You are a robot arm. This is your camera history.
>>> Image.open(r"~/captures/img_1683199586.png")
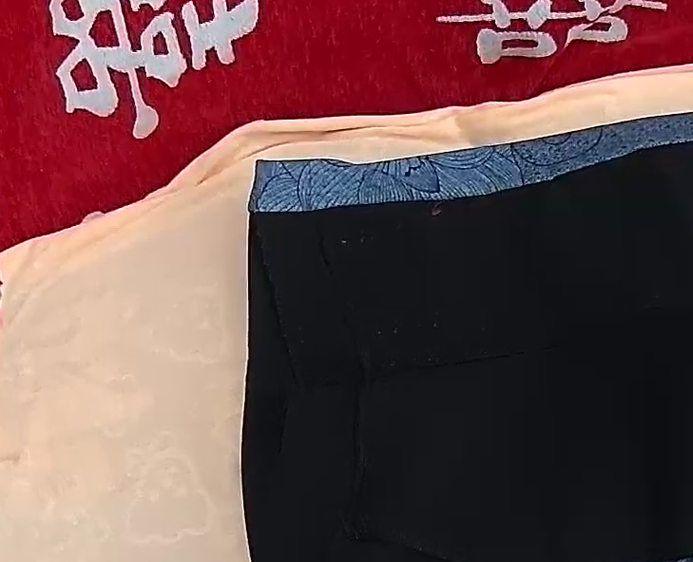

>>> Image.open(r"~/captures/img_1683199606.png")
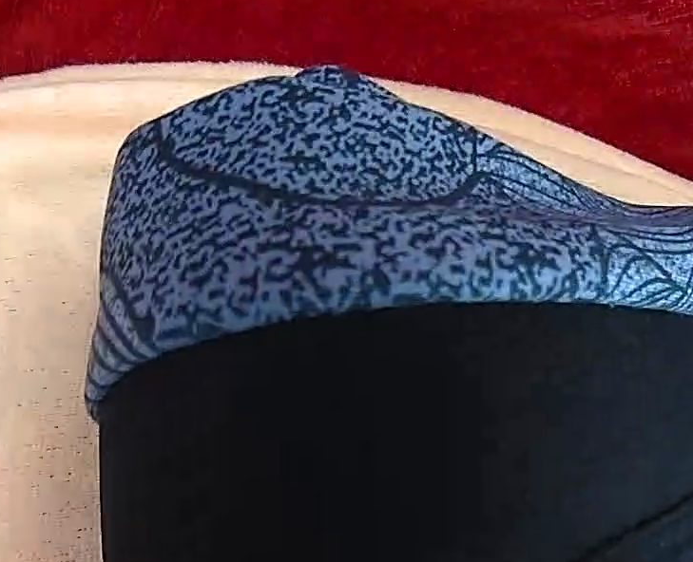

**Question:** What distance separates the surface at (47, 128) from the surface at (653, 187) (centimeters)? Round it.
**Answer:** Approximately 21 centimeters

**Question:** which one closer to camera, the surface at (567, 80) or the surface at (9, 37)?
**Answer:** The surface at (9, 37)

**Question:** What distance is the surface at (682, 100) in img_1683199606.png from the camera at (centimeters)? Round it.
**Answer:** Approximately 17 centimeters

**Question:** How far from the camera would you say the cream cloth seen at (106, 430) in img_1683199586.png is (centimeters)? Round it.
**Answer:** Approximately 43 centimeters

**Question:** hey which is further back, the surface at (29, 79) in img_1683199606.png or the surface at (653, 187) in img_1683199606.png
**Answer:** The surface at (653, 187) in img_1683199606.png

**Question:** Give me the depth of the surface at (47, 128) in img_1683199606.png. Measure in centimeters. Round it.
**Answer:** Approximately 13 centimeters

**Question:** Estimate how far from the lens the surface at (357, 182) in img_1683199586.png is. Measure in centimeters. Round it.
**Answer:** Approximately 46 centimeters

